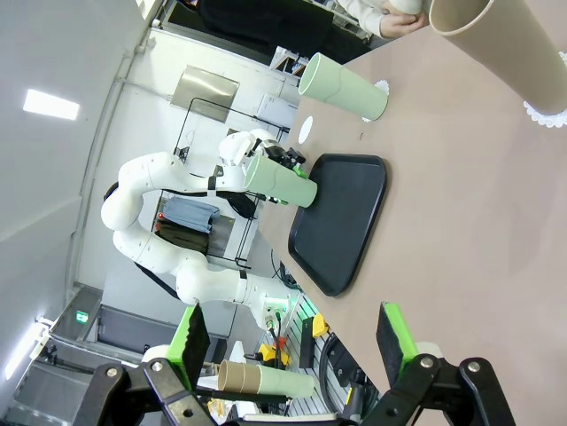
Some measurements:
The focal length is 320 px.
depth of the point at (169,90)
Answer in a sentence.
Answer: The point at (169,90) has a depth from the camera of 3.9m.
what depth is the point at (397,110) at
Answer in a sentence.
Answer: Along the camera's viewing axis, the point at (397,110) is 0.5m out.
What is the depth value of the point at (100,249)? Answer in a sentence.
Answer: The depth of the point at (100,249) is 4.0m.
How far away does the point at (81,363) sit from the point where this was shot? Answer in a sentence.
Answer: As far as I can tell, the point at (81,363) is 2.9m from the camera.
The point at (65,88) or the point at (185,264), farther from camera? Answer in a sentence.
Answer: Seen from the camera, of the point at (65,88) and the point at (185,264) the further one is the point at (65,88).
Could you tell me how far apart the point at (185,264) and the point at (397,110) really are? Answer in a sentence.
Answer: As the crow flies, the point at (185,264) to the point at (397,110) is 0.7m.
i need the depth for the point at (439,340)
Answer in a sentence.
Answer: Relative to the camera, the point at (439,340) sits at a depth of 0.3m.
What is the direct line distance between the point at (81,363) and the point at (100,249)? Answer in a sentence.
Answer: Measured point to point, the point at (81,363) and the point at (100,249) are 1.7m apart.
